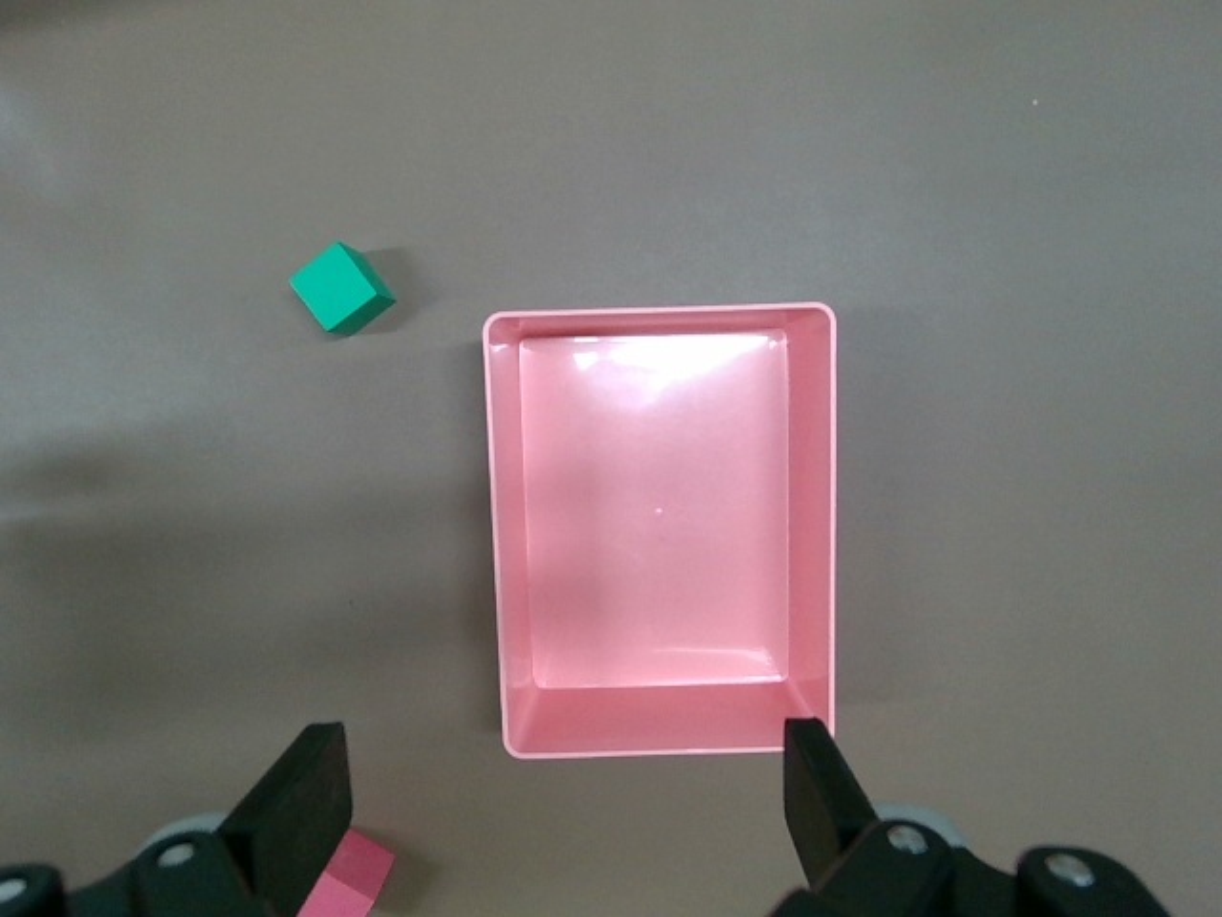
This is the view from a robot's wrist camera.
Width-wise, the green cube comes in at 0.054 meters.
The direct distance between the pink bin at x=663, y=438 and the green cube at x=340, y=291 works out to 0.273 meters.
